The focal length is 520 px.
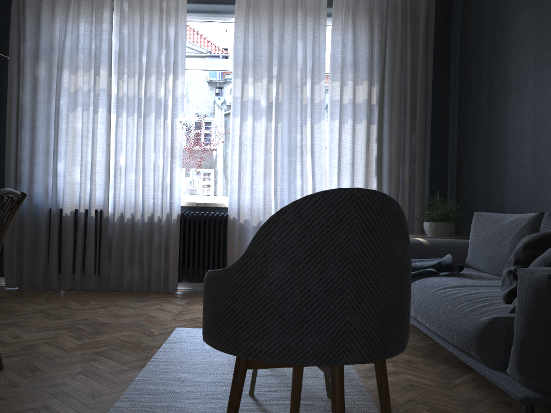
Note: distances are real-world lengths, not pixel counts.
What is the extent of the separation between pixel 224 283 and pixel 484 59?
3.62 meters

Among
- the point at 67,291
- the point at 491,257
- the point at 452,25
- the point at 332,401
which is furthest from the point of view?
the point at 452,25

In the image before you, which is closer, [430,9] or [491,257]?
[491,257]

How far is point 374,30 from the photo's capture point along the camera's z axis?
4.77 m

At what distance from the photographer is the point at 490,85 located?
13.5 ft

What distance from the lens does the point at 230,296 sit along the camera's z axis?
1.41 m

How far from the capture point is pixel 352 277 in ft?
4.37

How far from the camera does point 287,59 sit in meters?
4.81

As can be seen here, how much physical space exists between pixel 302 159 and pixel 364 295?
3433 millimetres

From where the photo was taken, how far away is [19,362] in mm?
2472

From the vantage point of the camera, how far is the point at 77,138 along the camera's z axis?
15.7 ft

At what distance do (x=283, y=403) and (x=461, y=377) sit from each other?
94 centimetres

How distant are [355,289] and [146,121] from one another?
12.4 ft

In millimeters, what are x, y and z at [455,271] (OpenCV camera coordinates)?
(1014, 364, 2955)

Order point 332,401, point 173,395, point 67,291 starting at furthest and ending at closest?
point 67,291 → point 173,395 → point 332,401

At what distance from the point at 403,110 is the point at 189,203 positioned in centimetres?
215

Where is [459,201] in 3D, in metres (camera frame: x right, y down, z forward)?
(1.64, -0.04, 4.68)

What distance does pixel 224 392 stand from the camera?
7.00 feet

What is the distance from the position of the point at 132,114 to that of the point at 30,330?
2276mm

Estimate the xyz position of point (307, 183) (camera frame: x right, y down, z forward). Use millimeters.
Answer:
(287, -210, 4721)

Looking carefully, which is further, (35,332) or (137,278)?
(137,278)

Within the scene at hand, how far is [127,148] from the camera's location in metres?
4.73

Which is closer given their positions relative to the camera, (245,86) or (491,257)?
(491,257)
